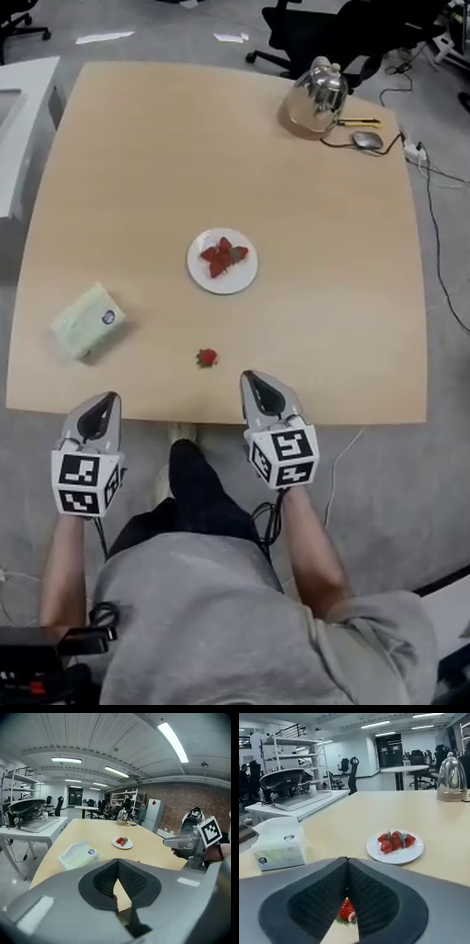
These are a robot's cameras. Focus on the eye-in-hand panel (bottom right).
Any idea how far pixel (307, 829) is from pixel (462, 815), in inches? Around 24.3 in
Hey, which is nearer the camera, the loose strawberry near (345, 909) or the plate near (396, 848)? The loose strawberry
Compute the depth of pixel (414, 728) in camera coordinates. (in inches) Around 156.9 in
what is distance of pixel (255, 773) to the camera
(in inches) Around 113.1 in
